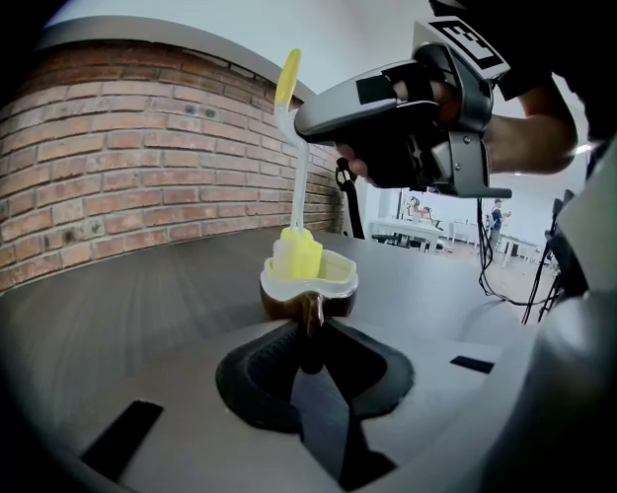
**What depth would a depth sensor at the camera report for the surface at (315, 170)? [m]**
Approx. 0.850 m.

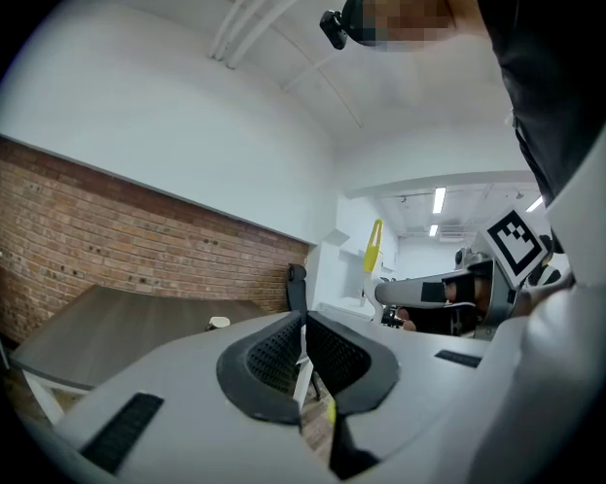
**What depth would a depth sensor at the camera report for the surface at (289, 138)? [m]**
Approx. 1.349 m.

